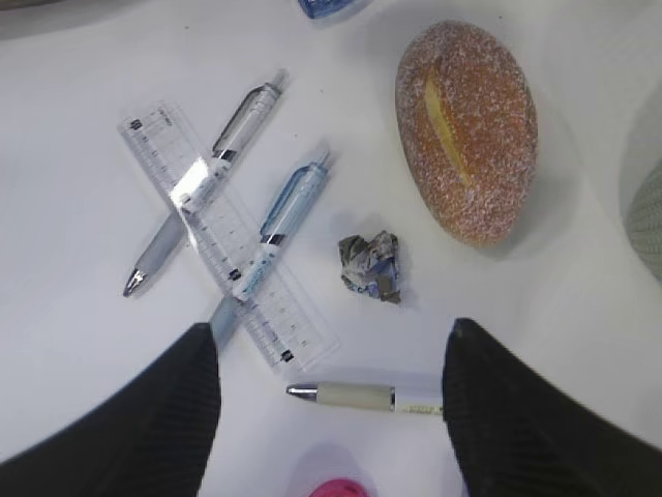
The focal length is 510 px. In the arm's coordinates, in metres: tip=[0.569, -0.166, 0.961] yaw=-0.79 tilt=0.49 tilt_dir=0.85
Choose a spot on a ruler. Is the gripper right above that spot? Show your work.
Ruler: pixel (157, 134)
Where the gripper would land: (334, 292)
Offset right in the image ≈ -0.098 m
Offset up in the image ≈ 0.089 m
Image right, in the arm's axes = (cos(yaw), sin(yaw)) = (cos(-0.79), sin(-0.79)) = (0.704, -0.710)
Image up, in the arm's axes = (-sin(yaw), cos(yaw)) = (0.710, 0.704)
Move = offset right * image right + offset up * image up = -0.098 * (0.704, -0.710) + 0.089 * (0.710, 0.704) = (-0.006, 0.132) m
New position = tip + move = (0.569, -0.166) + (-0.006, 0.132) = (0.563, -0.034) m
Distance to move = sqrt((-0.006)^2 + 0.132^2) = 0.132 m
Lined up (within 0.02 m)? 0.132 >= 0.02, so no
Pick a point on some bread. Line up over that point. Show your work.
Bread: pixel (468, 123)
Where the gripper would land: (334, 292)
Offset right in the image ≈ 0.061 m
Offset up in the image ≈ 0.079 m
Image right, in the arm's axes = (cos(yaw), sin(yaw)) = (cos(-0.79), sin(-0.79)) = (0.704, -0.710)
Image up, in the arm's axes = (-sin(yaw), cos(yaw)) = (0.710, 0.704)
Move = offset right * image right + offset up * image up = 0.061 * (0.704, -0.710) + 0.079 * (0.710, 0.704) = (0.099, 0.012) m
New position = tip + move = (0.569, -0.166) + (0.099, 0.012) = (0.668, -0.154) m
Distance to move = sqrt(0.099^2 + 0.012^2) = 0.100 m
Lined up before the move (within 0.02 m)? 0.100 >= 0.02, so no
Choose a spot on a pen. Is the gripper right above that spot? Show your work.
Pen: pixel (256, 106)
Where the gripper would land: (334, 292)
Offset right in the image ≈ -0.043 m
Offset up in the image ≈ 0.104 m
Image right, in the arm's axes = (cos(yaw), sin(yaw)) = (cos(-0.79), sin(-0.79)) = (0.704, -0.710)
Image up, in the arm's axes = (-sin(yaw), cos(yaw)) = (0.710, 0.704)
Move = offset right * image right + offset up * image up = -0.043 * (0.704, -0.710) + 0.104 * (0.710, 0.704) = (0.044, 0.104) m
New position = tip + move = (0.569, -0.166) + (0.044, 0.104) = (0.613, -0.062) m
Distance to move = sqrt(0.044^2 + 0.104^2) = 0.113 m
Lined up (within 0.02 m)? 0.113 >= 0.02, so no
